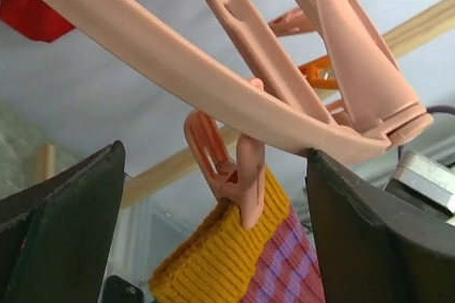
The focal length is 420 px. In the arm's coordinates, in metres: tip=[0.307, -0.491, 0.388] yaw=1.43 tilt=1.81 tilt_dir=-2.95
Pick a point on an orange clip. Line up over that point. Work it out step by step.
Orange clip: at (238, 182)
Going straight down, the gripper lands at: (214, 155)
Error right in the image ≈ 0.019 m
Error up in the image ≈ 0.007 m, ignoring height (the point only appears below the landing spot because of the viewpoint)
Image right, in the arm's axes = (cos(yaw), sin(yaw)) = (cos(1.43), sin(1.43)) = (0.140, 0.990)
Image up, in the arm's axes = (-sin(yaw), cos(yaw)) = (-0.990, 0.140)
Move = error right × image right + error up × image up = 0.019 × (0.140, 0.990) + 0.007 × (-0.990, 0.140) = (-0.004, 0.020) m
Target = tip + move = (0.307, -0.491) + (-0.004, 0.020) = (0.303, -0.471) m
Distance to move = √((-0.004)² + 0.020²) = 0.02040 m
Lined up before moving (within 0.02 m)? 0.02040 ≥ 0.02, so no
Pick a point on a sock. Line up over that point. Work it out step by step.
Sock: at (246, 287)
Going straight down, the gripper lands at: (214, 155)
Error right in the image ≈ 0.062 m
Error up in the image ≈ 0.000 m
Image right, in the arm's axes = (cos(yaw), sin(yaw)) = (cos(1.43), sin(1.43)) = (0.140, 0.990)
Image up, in the arm's axes = (-sin(yaw), cos(yaw)) = (-0.990, 0.140)
Move = error right × image right + error up × image up = 0.062 × (0.140, 0.990) + 0.000 × (-0.990, 0.140) = (0.009, 0.061) m
Target = tip + move = (0.307, -0.491) + (0.009, 0.061) = (0.316, -0.430) m
Distance to move = √(0.009² + 0.061²) = 0.062 m
Lined up before moving (within 0.02 m)? 0.062 ≥ 0.02, so no
